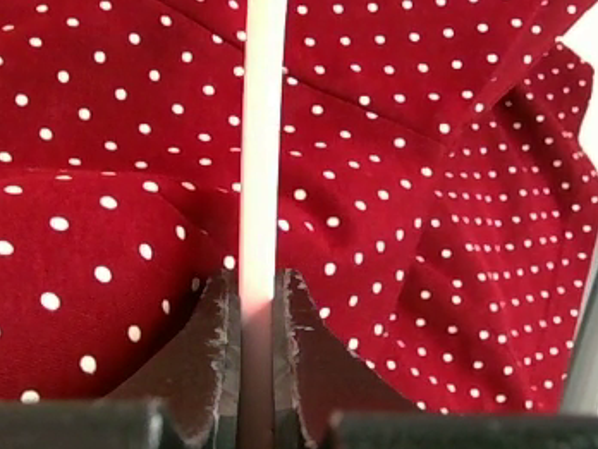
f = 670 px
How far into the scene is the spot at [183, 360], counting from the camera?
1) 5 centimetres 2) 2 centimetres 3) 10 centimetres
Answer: 3)
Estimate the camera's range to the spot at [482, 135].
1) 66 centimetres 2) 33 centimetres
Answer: 2)
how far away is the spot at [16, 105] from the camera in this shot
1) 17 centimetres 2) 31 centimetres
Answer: 1)
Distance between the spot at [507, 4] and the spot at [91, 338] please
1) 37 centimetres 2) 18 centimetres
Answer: 2)
